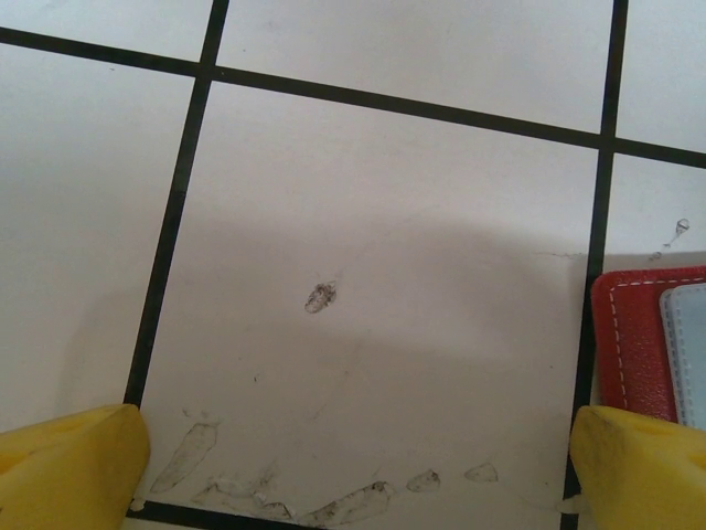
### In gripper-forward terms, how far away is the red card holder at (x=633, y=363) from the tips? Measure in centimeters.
Around 0.9 centimeters

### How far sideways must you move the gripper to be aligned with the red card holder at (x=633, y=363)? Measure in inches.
2.4 inches to the right

